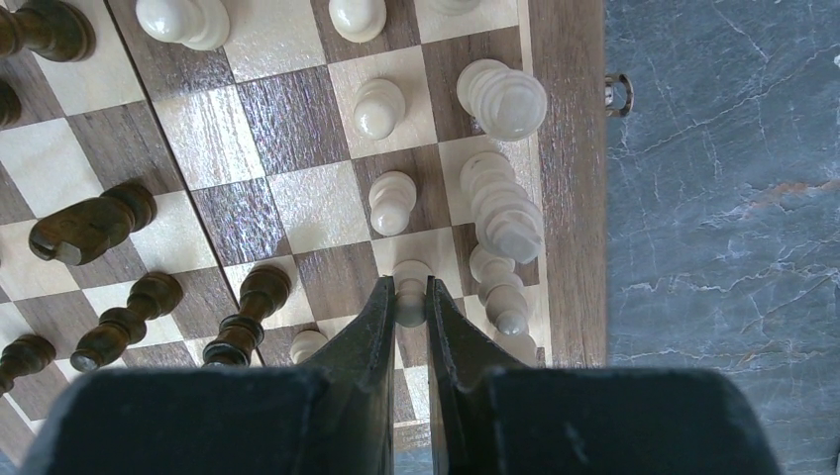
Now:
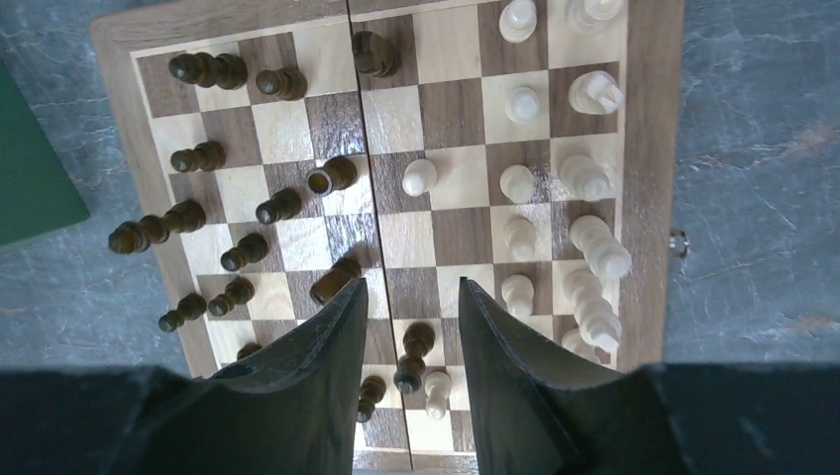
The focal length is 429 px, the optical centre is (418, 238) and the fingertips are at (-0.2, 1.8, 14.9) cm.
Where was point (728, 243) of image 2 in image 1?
[681, 94]
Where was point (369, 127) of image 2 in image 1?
out of view
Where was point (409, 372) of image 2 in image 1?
[232, 345]
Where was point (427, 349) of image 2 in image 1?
[275, 303]
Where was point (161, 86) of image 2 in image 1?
out of view
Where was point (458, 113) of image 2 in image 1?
out of view
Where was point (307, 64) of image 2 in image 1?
out of view
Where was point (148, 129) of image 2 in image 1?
out of view
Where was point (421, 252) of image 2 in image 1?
[238, 157]
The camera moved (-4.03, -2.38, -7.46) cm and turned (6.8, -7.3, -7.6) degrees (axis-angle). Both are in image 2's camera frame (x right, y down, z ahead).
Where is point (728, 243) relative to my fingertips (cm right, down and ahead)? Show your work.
Match in image 1: (681, 94)
Lens distortion: small
With the camera's turn undone = (681, 94) rotated by (-6.8, 7.3, 7.6) degrees = (769, 179)
Shift in y = 179 − 243 = -64 px
Pixels from centre = 179 − 238 = -59 px
Depth = (focal length × move down − pixels from centre × move ahead) ÷ shift = (429 × (-2.38) − (-59) × (-7.46)) ÷ (-64) = (-1021.02 − 440.14) ÷ (-64) = -1461.16 ÷ (-64) = 22.8 cm
Right of the camera ≈ 16.7 cm
Down from the camera ≈ 0.3 cm
From the fingertips = (right, down, depth) − fingertips = (16.7, 0.3, 22.8) − (-0.2, 1.8, 14.9) = (16.9, -1.5, 7.9) cm
Is that point where the fingertips would close? no
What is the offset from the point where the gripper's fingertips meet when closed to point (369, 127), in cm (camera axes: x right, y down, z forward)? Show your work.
Match in image 1: out of view, so can't triangulate
Estimated depth ≈ 21.1 cm
Right of the camera = (x − centre x) × depth ÷ focal length = (369 − 418) × 21.1 ÷ 429 = -2.4 cm
Down from the camera = (y − centre y) × depth ÷ focal length = (127 − 238) × 21.1 ÷ 429 = -5.5 cm
From the fingertips = (right, down, depth) − fingertips = (-2.4, -5.5, 21.1) − (-0.2, 1.8, 14.9) = (-2.2, -7.3, 6.2) cm
Is that point where the fingertips would close? no
